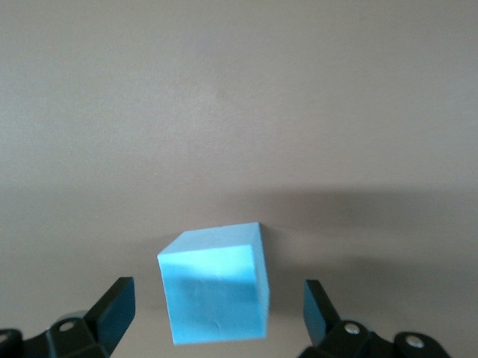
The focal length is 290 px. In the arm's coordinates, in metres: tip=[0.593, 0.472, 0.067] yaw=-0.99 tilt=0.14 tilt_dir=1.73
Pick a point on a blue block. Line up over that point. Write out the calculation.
Blue block: at (213, 268)
Spot straight below the gripper: (221, 285)
Gap right in the picture ~ -0.003 m
Gap up in the picture ~ 0.013 m
Picture right, in the arm's axes = (cos(yaw), sin(yaw)) = (cos(-0.99), sin(-0.99)) = (0.549, -0.836)
Picture up, in the arm's axes = (-sin(yaw), cos(yaw)) = (0.836, 0.549)
Move = gap right * picture right + gap up * picture up = -0.003 * (0.549, -0.836) + 0.013 * (0.836, 0.549) = (0.009, 0.010) m
Goal = tip + move = (0.593, 0.472) + (0.009, 0.010) = (0.602, 0.482) m
Distance to move = sqrt(0.009**2 + 0.010**2) = 0.013 m
Already lined up (within 0.02 m)? 0.013 < 0.02, so yes
